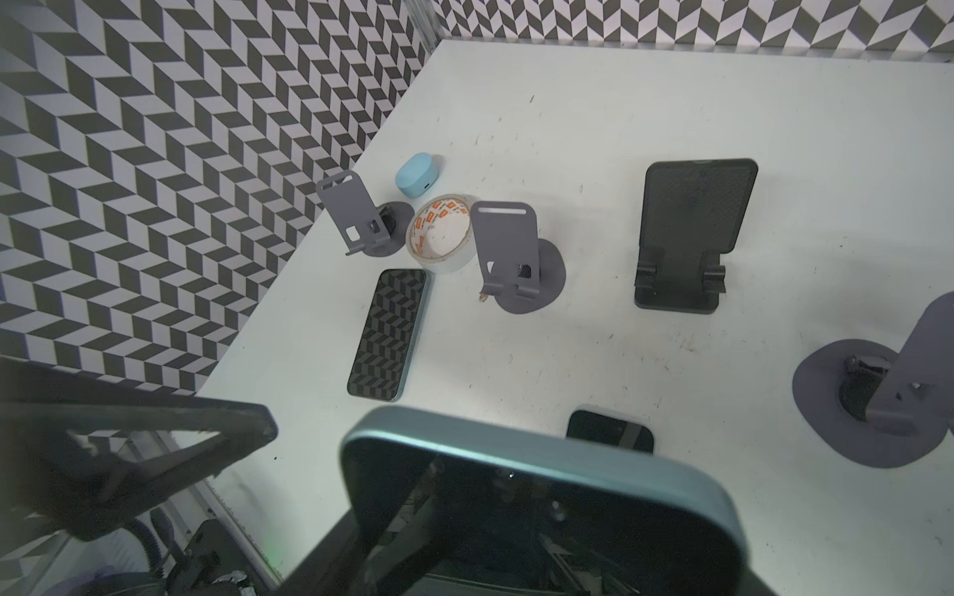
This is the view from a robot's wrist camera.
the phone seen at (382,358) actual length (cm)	14
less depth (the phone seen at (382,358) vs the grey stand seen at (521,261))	grey stand
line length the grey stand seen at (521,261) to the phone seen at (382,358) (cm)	19
